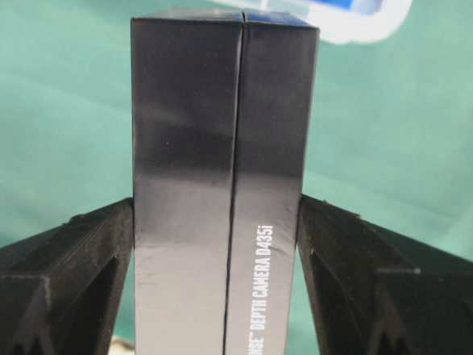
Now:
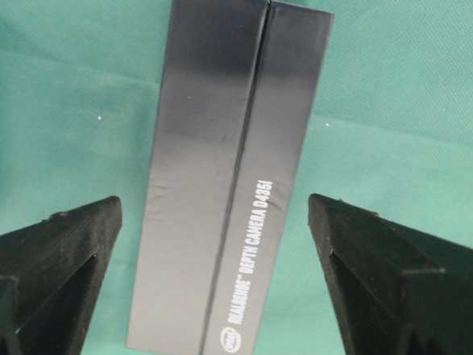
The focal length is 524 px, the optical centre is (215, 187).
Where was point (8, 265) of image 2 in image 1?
on the gripper
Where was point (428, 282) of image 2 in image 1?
on the gripper
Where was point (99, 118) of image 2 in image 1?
hidden
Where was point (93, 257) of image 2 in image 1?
on the gripper
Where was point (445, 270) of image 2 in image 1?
on the gripper
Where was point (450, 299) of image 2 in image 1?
on the gripper
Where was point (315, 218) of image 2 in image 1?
on the gripper
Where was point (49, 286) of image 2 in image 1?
on the gripper
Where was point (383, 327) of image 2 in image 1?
on the gripper
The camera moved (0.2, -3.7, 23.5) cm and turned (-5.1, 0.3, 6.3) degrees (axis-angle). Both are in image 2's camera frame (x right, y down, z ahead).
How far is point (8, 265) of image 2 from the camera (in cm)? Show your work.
Same point in image 1: it moves with the camera, so can't triangulate
Depth ≈ 9.9 cm
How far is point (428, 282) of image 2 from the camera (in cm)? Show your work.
Same point in image 1: it moves with the camera, so can't triangulate
Depth ≈ 8.9 cm
